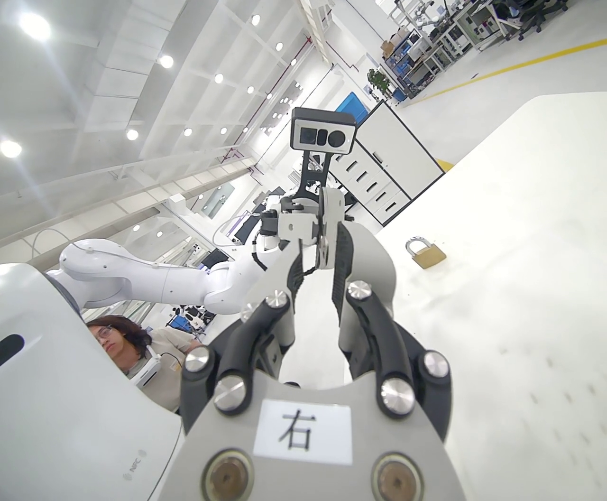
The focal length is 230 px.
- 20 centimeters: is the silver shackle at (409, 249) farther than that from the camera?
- yes
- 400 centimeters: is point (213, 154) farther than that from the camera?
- yes
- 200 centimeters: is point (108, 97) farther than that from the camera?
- yes
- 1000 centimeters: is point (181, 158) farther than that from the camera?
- no
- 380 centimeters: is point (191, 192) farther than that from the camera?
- yes
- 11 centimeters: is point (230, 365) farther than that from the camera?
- no
